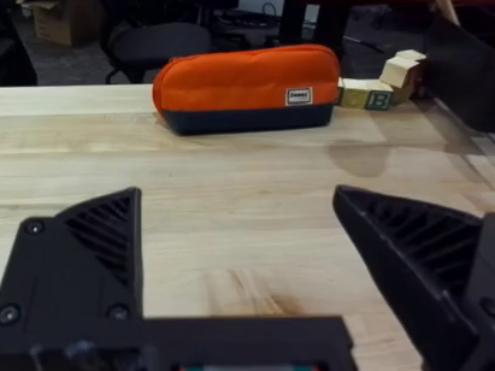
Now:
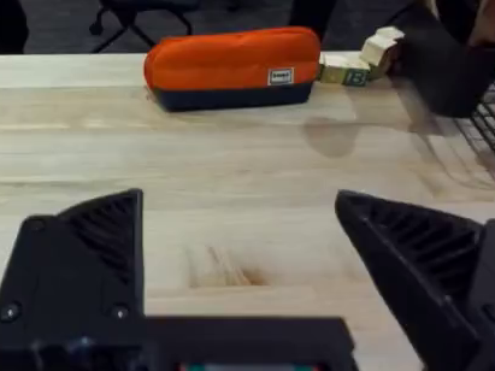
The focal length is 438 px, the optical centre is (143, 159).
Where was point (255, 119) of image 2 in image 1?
[274, 142]
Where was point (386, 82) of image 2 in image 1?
[411, 106]
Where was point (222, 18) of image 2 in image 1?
hidden
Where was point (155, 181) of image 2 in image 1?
[167, 202]
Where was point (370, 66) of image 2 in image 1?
[393, 88]
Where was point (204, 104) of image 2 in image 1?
[217, 126]
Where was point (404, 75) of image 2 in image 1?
[430, 97]
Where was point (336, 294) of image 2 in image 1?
[389, 325]
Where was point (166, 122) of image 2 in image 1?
[177, 145]
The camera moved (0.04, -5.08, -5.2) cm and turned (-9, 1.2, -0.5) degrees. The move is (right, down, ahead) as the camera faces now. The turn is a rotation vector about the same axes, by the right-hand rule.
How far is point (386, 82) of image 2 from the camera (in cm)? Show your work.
In image 1: (411, 106)
Lens distortion: small
With the camera's turn undone = (411, 106) rotated by (9, -1.2, 0.5) degrees = (407, 38)
Disparity in y = 38 − 82 = -44 px
Pixels from centre = 38 − 159 = -121 px
Depth = (focal length × move down − pixels from centre × move ahead) / disparity = (438 × (-5.08) − (-121) × (-5.2)) / (-44) = (-2225.04 − 629.2) / (-44) = -2854.24 / (-44) = 64.9 cm
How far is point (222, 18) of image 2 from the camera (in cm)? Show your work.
In image 1: hidden, so can't triangulate
Depth ≈ 253.1 cm
